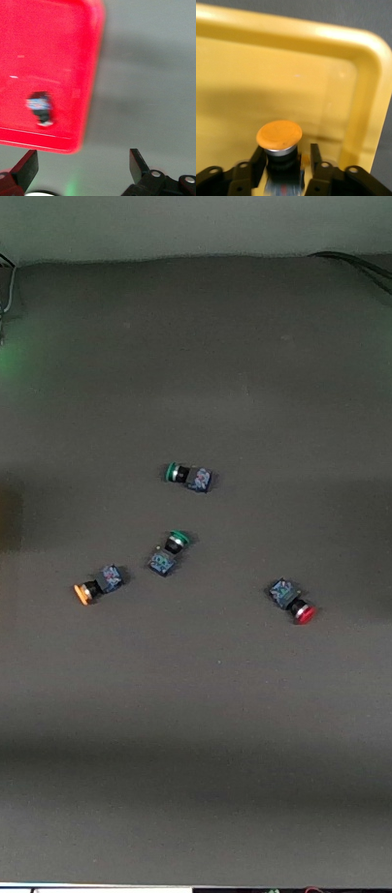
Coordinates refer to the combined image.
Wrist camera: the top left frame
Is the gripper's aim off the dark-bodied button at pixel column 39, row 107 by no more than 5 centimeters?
no
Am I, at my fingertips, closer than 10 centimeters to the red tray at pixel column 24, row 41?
no
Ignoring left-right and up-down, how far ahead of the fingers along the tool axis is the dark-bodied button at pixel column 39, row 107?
5.6 inches
